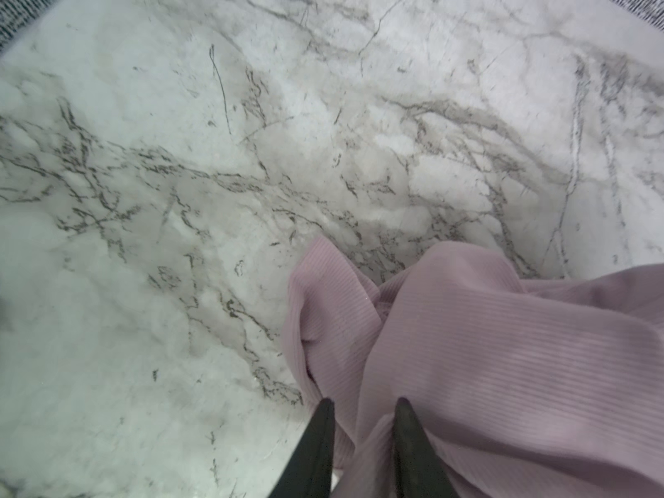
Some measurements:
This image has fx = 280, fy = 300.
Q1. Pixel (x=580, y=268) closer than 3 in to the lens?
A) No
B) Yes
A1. A

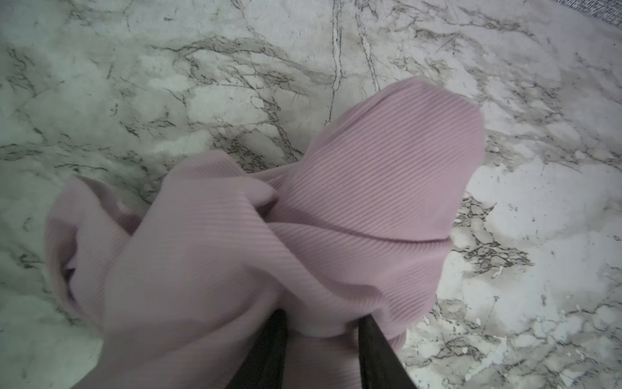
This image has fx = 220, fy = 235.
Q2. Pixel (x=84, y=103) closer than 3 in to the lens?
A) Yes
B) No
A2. B

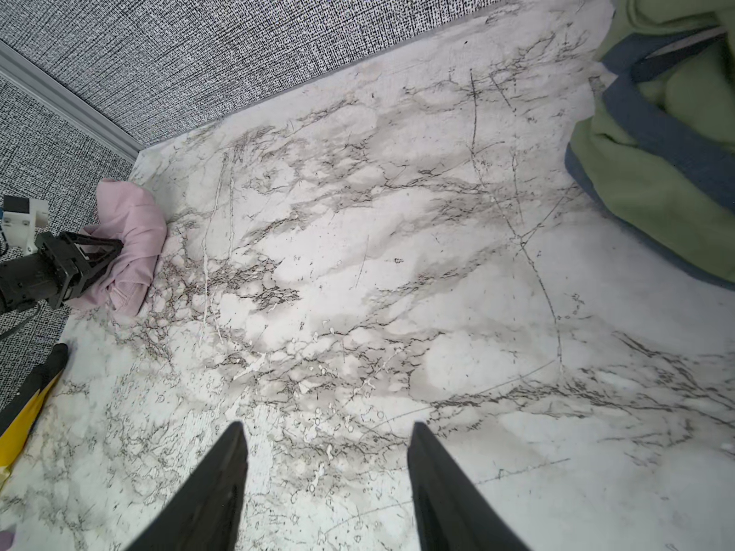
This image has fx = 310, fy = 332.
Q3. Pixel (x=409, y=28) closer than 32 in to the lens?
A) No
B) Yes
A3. B

